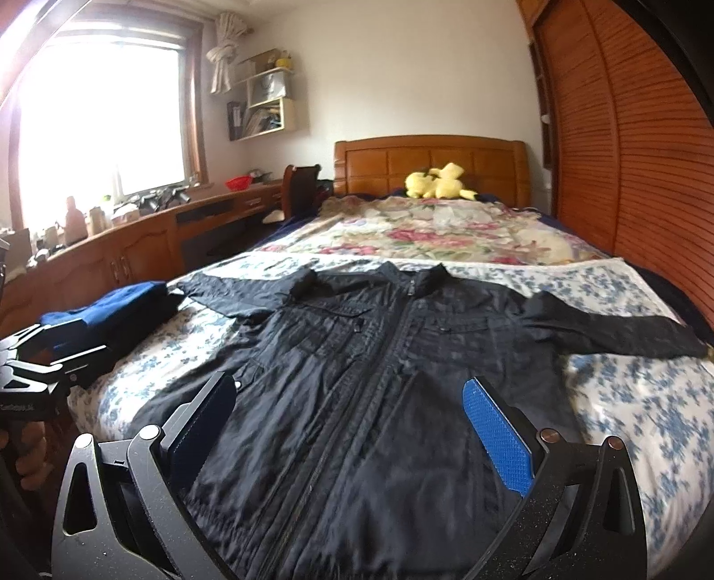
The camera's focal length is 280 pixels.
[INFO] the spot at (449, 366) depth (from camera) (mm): 346
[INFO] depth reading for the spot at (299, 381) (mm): 329
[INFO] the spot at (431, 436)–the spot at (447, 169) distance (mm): 1752
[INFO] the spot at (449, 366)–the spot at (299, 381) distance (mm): 199
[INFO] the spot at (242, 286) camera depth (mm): 680
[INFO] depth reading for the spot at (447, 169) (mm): 1586
